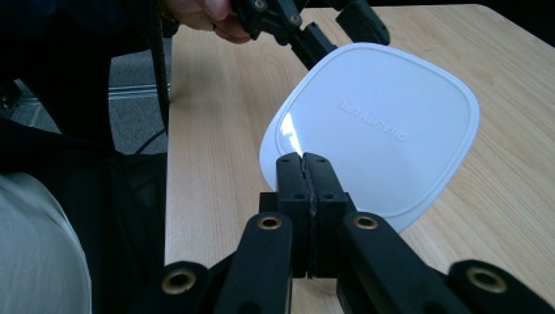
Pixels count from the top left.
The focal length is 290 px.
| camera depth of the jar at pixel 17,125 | Not in this picture |
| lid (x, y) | 372,123 |
